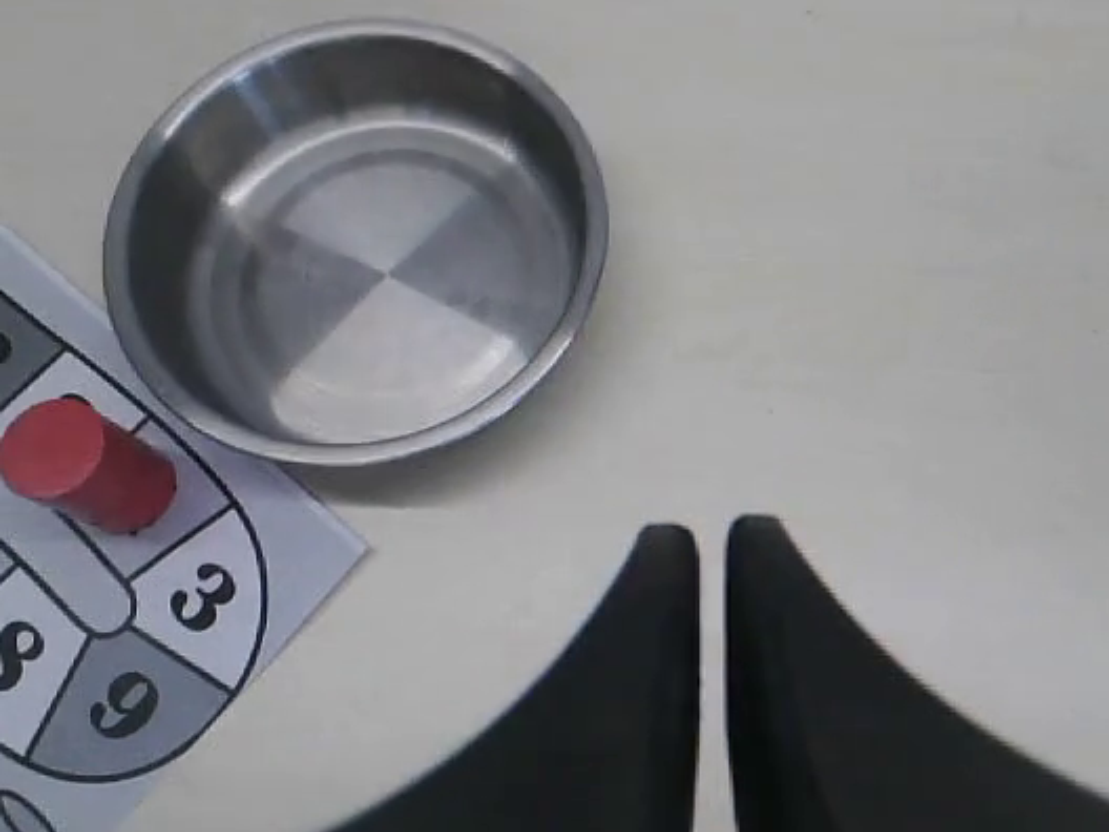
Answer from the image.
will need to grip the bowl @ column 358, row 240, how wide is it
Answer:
179 millimeters, roughly.
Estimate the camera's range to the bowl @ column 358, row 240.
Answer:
About 420 millimeters from the camera.
